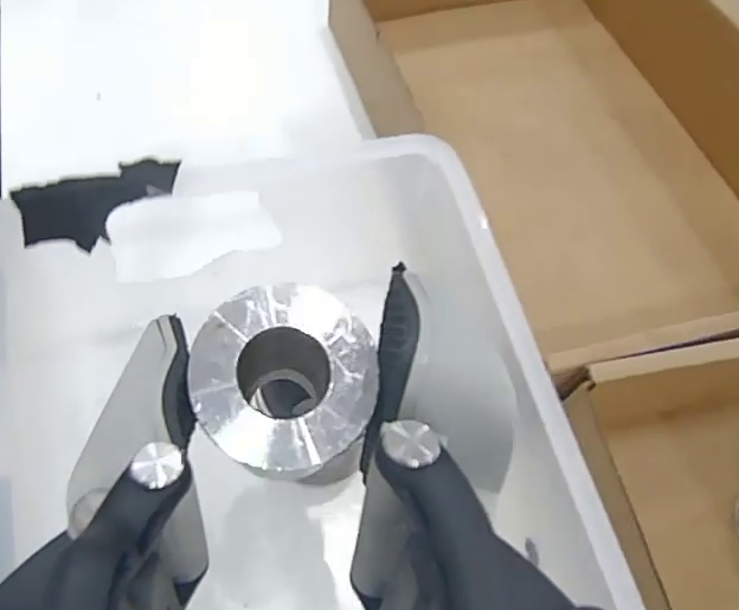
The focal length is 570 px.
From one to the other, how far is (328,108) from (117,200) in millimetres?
206

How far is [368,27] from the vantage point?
0.336m

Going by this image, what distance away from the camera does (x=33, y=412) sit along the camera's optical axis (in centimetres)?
26.4

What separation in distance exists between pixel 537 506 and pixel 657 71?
0.340m

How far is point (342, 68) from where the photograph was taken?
0.409 meters

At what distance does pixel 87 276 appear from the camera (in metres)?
0.249

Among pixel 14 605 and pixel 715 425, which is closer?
pixel 14 605

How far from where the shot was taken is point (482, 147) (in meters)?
0.374

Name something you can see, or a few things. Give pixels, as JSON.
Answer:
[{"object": "clear plastic bin", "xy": [489, 289]}, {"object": "silver metal ring", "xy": [282, 389]}]

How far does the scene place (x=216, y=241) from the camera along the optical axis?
255mm

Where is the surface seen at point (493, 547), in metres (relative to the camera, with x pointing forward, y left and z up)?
(0.077, -0.016, -0.033)

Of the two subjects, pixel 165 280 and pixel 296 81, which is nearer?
pixel 165 280

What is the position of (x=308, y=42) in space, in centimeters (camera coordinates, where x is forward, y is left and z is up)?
(42.2, 4.8, 19.6)

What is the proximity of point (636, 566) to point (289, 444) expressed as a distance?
0.161 m

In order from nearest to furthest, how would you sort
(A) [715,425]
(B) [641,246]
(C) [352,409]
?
1. (C) [352,409]
2. (A) [715,425]
3. (B) [641,246]

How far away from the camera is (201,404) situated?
10.5 cm

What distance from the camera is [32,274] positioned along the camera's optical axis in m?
0.235

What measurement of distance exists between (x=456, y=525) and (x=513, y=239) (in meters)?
0.276
